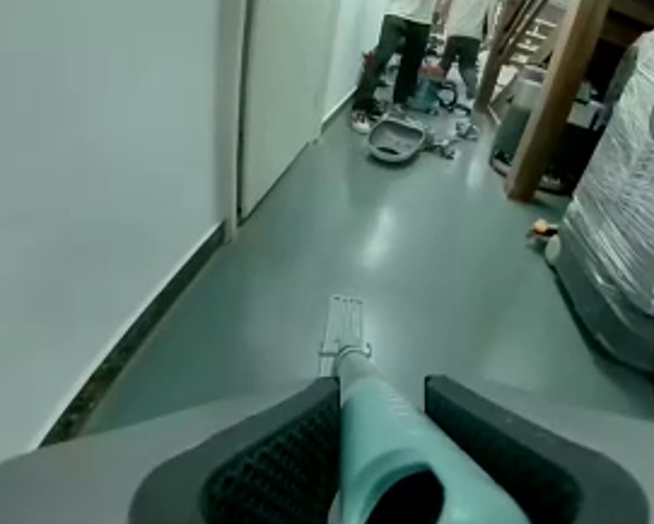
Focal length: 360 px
The spot at (633, 361) from the spot at (247, 184), distance, in meters? Leave out the unit. 1.55
The spot at (575, 329) from the spot at (380, 230), distance, in meters? Leave out the unit. 0.90
The spot at (343, 143) from the spot at (121, 324), distance, in meters? Leave out the unit. 1.81
Tell me how far into the scene the spot at (121, 324) sits, measured from the camera. [meters] Leave out the unit. 0.88
Which one is farther, camera-wise: the spot at (380, 230) or the spot at (633, 361)? spot at (380, 230)
Checking: how far is the spot at (575, 329) from my camera right now, in meters? Leave out the unit. 1.19
